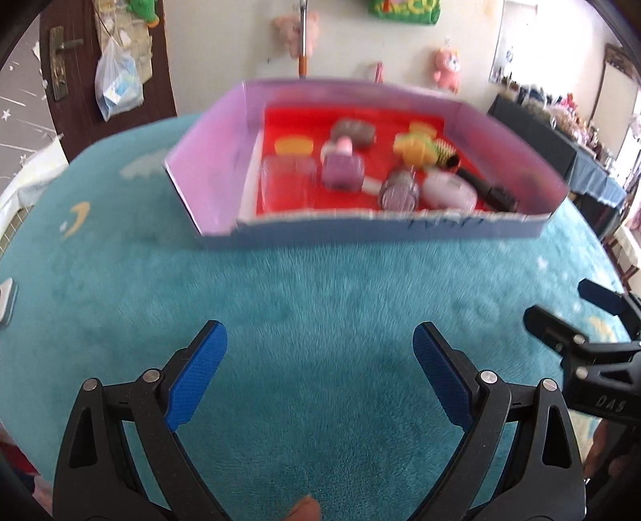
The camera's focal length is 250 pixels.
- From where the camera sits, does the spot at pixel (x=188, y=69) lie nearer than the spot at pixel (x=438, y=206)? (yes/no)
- no
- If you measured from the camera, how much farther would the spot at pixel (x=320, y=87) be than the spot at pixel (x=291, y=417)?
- 0.157 metres
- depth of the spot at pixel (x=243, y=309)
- 0.130 metres
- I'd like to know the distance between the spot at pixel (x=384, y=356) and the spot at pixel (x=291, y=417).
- 0.055 metres
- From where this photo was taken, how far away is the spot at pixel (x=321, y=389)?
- 0.104 metres
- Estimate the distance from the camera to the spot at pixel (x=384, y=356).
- 0.115 metres
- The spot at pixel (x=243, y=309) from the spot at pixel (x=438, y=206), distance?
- 0.160 metres
